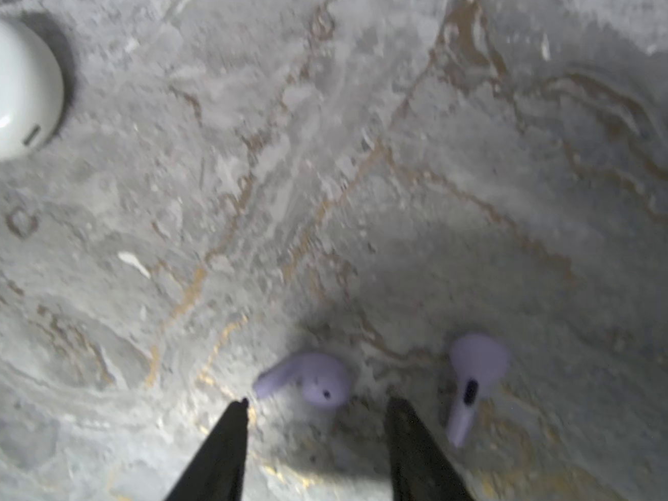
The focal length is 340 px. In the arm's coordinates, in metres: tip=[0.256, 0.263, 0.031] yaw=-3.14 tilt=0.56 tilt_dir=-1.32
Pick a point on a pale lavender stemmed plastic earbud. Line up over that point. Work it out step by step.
Pale lavender stemmed plastic earbud: pixel (316, 368)
Where the gripper would land: (322, 393)
Offset right in the picture ≈ -0.002 m
Offset up in the picture ≈ 0.008 m
Picture right, in the arm's axes = (cos(yaw), sin(yaw)) = (cos(-3.14), sin(-3.14)) = (-1.000, -0.002)
Picture up, in the arm's axes = (-sin(yaw), cos(yaw)) = (0.002, -1.000)
Move = offset right × picture right + offset up × picture up = -0.002 × (-1.000, -0.002) + 0.008 × (0.002, -1.000) = (0.002, -0.008) m
Target = tip + move = (0.256, 0.263) + (0.002, -0.008) = (0.258, 0.255) m
Distance to move = √(0.002² + (-0.008)²) = 0.008 m
Lined up before moving (within 0.02 m)? 0.008 < 0.02, so yes
